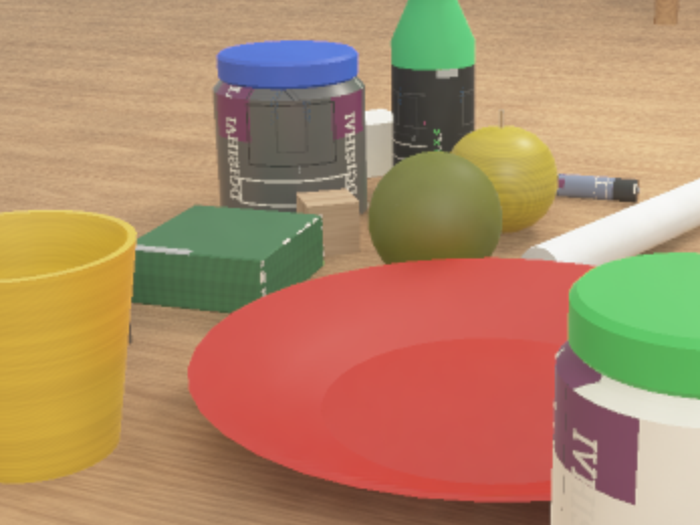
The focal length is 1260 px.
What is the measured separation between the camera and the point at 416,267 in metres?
0.586

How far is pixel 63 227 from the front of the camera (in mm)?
489

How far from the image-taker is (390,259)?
610 mm

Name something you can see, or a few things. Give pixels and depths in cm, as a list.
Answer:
- bottle (430, 67): 74.4 cm
- battery (598, 188): 76.3 cm
- box (224, 257): 59.3 cm

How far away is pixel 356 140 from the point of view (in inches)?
28.15

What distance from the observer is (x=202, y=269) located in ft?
1.964

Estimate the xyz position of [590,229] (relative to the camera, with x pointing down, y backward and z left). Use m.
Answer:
(-0.017, -0.629, -0.121)

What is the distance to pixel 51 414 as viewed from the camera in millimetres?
439

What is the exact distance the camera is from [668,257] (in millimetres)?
336

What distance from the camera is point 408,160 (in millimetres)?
613
